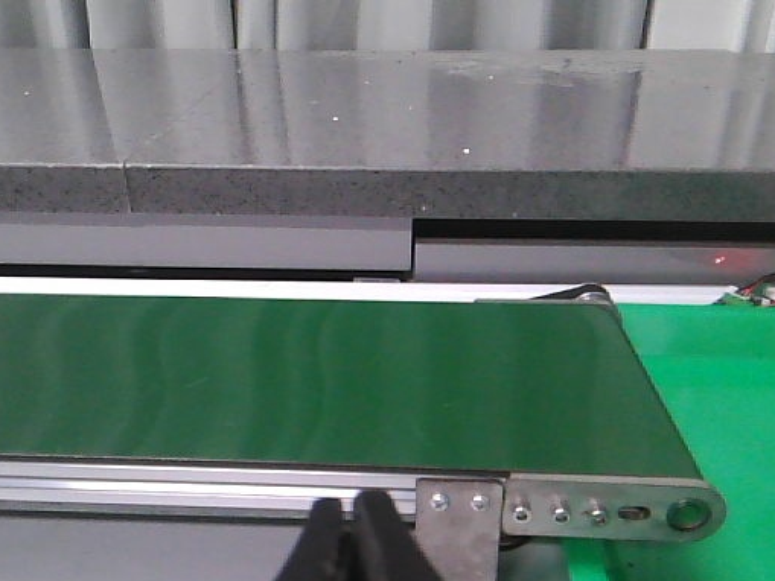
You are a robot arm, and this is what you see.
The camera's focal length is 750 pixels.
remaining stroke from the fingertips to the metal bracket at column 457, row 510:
15.8 cm.
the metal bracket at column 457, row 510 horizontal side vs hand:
Right.
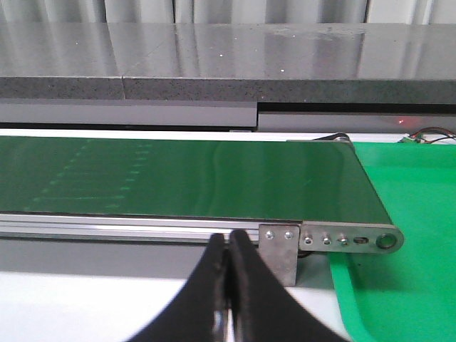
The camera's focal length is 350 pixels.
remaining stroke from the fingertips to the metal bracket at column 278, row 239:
15.8 cm.
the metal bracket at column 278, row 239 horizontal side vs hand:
Right.
